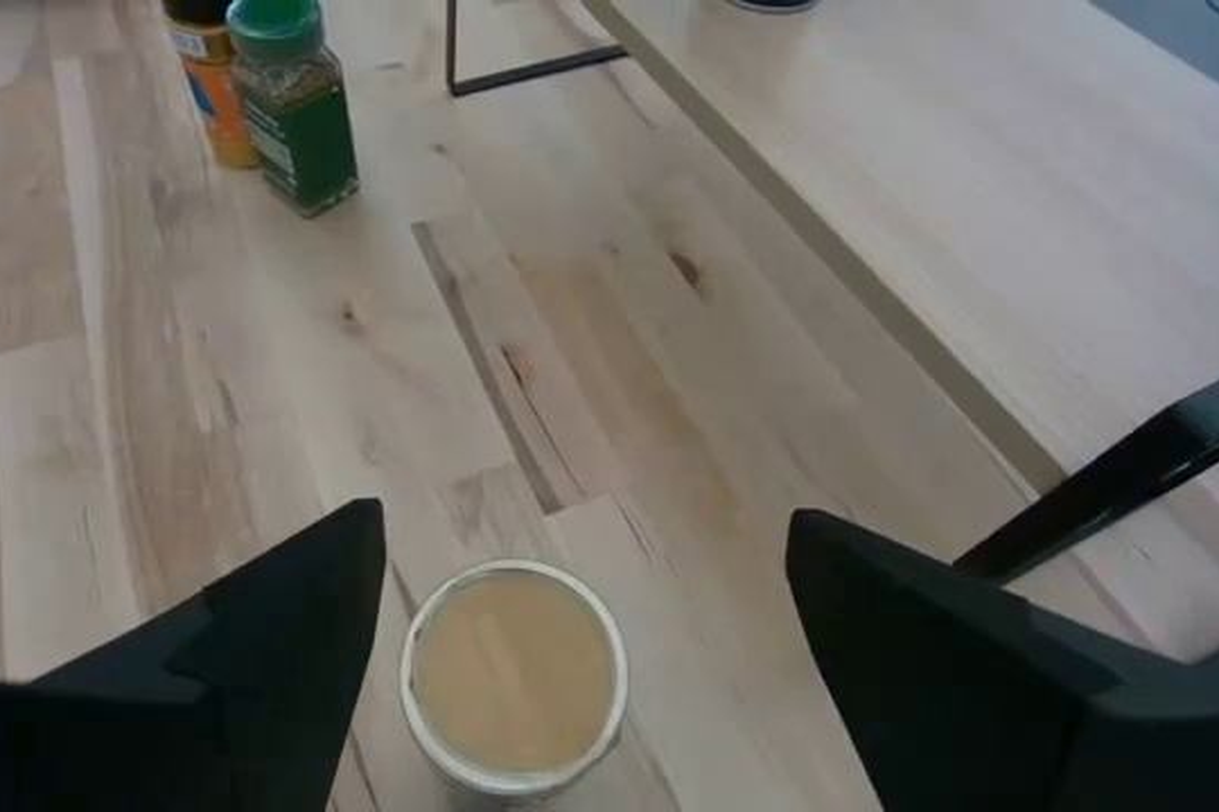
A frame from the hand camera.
The tan-lidded jar appears at a camera distance of 19 centimetres.
The span of the tan-lidded jar from edge to edge is 6 centimetres.
